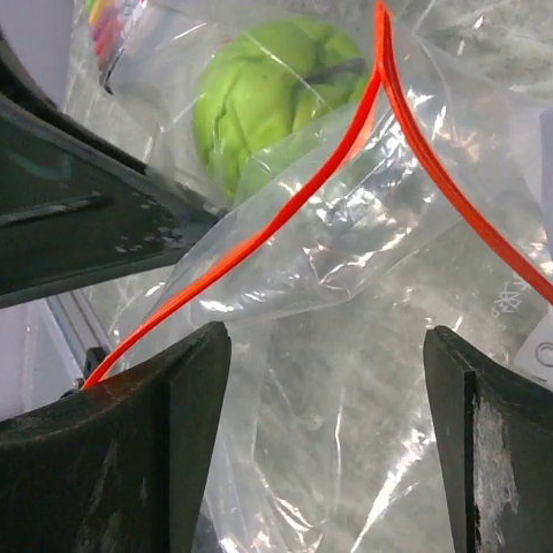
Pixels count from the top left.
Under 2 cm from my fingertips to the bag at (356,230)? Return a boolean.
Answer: False
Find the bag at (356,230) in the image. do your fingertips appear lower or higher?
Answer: Lower
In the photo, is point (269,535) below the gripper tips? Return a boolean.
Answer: True
